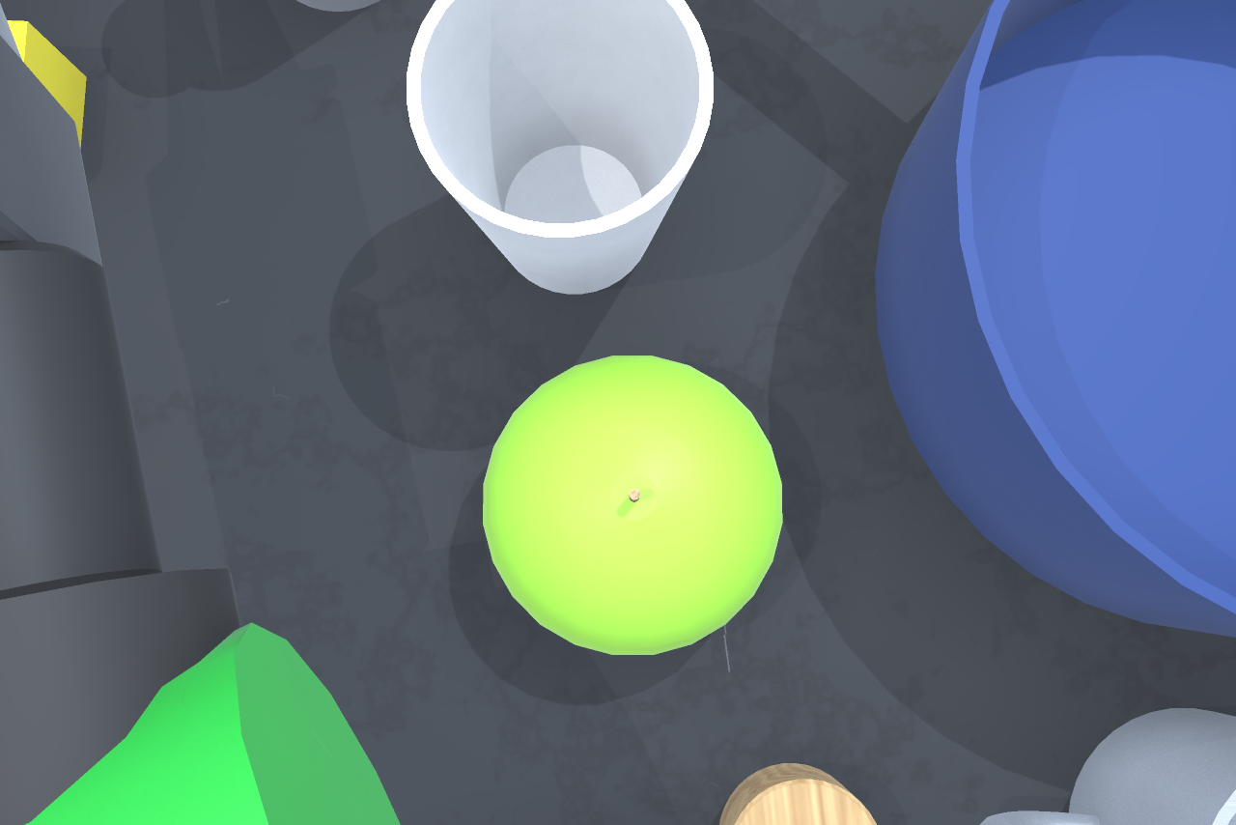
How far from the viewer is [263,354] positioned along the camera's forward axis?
0.42 m

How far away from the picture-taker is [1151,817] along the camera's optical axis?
35.1cm

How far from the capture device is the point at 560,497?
1.147 ft

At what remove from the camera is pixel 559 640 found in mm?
414

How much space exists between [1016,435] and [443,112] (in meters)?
0.15

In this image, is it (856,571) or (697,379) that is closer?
(697,379)

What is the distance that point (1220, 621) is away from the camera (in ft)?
1.05

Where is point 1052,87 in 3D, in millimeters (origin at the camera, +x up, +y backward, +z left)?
(95, -428, -127)

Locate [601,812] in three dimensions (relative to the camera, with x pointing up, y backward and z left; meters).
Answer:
(-0.112, -0.409, 0.005)

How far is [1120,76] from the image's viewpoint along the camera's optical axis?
1.406 feet

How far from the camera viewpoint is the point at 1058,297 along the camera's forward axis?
42.1 centimetres

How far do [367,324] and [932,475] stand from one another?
6.63 inches

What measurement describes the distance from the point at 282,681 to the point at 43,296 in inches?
3.32

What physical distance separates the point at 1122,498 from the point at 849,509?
77 millimetres

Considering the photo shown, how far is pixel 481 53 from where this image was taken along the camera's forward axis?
0.35m

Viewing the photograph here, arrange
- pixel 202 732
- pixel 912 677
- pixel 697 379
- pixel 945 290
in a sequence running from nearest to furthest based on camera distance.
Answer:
pixel 202 732 < pixel 945 290 < pixel 697 379 < pixel 912 677

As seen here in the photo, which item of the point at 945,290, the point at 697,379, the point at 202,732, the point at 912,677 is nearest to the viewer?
the point at 202,732

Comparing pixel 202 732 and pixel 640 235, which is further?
pixel 640 235

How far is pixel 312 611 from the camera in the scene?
41.5cm

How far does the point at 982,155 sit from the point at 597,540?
172 mm

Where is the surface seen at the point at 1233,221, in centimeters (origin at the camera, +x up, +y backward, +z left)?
(5.5, -42.4, -17.8)

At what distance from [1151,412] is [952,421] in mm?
87

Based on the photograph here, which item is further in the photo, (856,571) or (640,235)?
(856,571)
